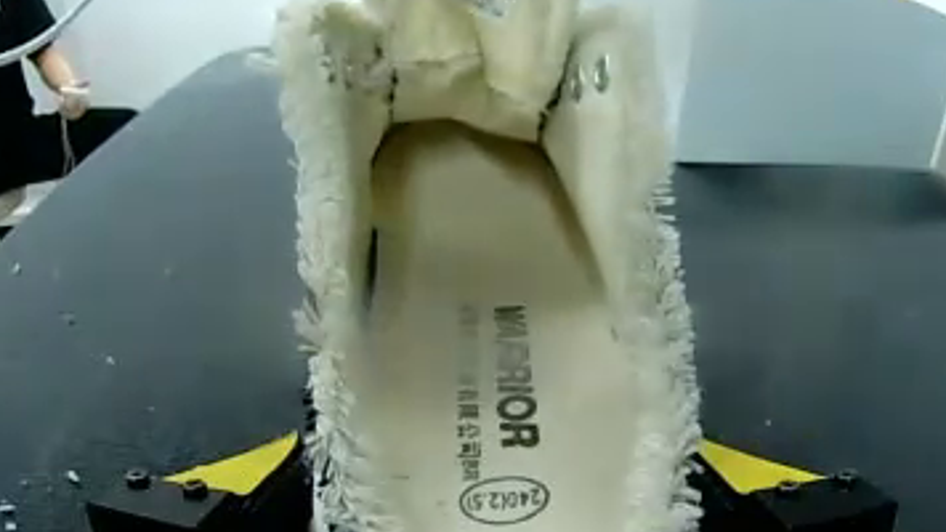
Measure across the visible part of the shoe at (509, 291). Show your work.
Physical size ≈ 7.2 cm
Edge pixels: (307, 304), (681, 280)
Apparent size = √((681 − 307)² + (304 − 280)²) = 375 px
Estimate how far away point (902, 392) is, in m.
0.158
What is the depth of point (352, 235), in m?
0.109
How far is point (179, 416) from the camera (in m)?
0.136
